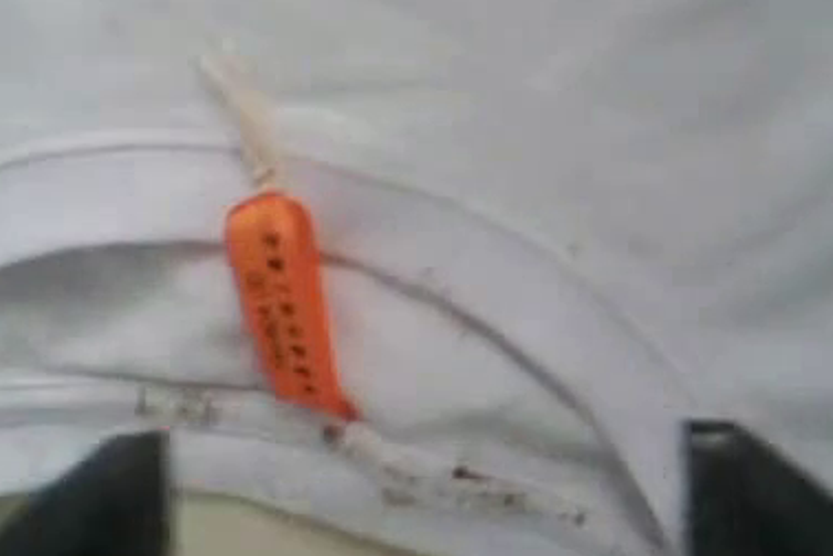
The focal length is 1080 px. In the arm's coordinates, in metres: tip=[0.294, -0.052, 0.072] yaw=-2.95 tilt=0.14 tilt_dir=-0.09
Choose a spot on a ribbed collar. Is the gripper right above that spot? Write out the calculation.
Ribbed collar: at (461, 234)
Going straight down, the gripper lands at: (483, 239)
Offset right in the image ~ -0.005 m
Offset up in the image ~ 0.001 m
Image right, in the arm's axes = (cos(yaw), sin(yaw)) = (cos(-2.95), sin(-2.95)) = (-0.982, -0.190)
Image up, in the arm's axes = (-sin(yaw), cos(yaw)) = (0.190, -0.982)
Move = offset right * image right + offset up * image up = -0.005 * (-0.982, -0.190) + 0.001 * (0.190, -0.982) = (0.005, 0.000) m
New position = tip + move = (0.294, -0.052) + (0.005, 0.000) = (0.299, -0.052) m
Distance to move = sqrt(0.005**2 + 0.000**2) = 0.005 m
Lined up (within 0.02 m)? 0.005 < 0.02, so yes
